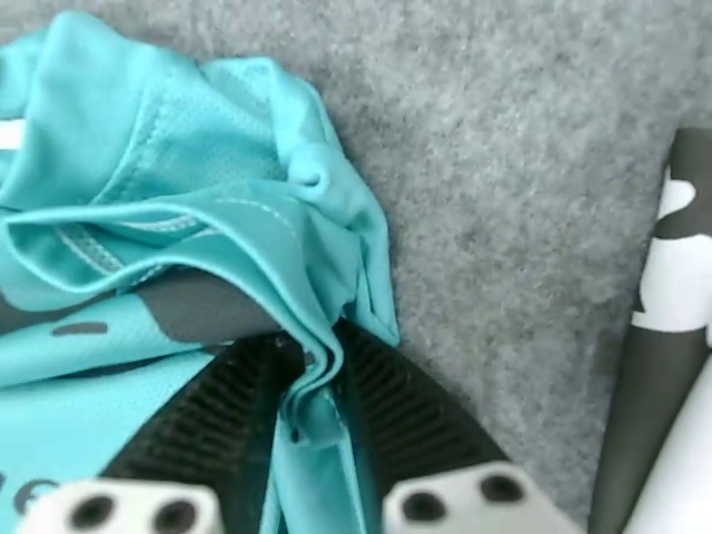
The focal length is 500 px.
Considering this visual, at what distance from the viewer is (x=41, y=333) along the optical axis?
0.12 metres

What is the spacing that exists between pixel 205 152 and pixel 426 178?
5.0 cm

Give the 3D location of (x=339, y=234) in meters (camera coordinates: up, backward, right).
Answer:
(0.006, -0.110, -0.002)

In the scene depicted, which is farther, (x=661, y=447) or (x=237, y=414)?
(x=661, y=447)

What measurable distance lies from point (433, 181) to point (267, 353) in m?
0.06

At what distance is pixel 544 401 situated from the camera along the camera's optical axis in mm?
134

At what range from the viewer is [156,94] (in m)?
0.10

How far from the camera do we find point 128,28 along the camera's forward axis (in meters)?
0.11

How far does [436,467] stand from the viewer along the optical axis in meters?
0.08

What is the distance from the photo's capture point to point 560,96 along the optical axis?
0.362ft

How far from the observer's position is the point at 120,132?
106 mm

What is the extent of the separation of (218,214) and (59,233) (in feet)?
0.13

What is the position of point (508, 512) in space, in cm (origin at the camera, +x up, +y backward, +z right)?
(-3.6, -7.2, 2.3)

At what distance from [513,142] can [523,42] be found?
21mm

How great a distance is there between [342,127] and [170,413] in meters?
0.07

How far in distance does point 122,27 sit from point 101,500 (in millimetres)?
94

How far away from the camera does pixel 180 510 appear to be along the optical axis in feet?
0.24

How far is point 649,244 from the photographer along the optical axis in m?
0.12

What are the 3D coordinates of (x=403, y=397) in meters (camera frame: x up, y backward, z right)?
(-0.027, -0.100, 0.011)
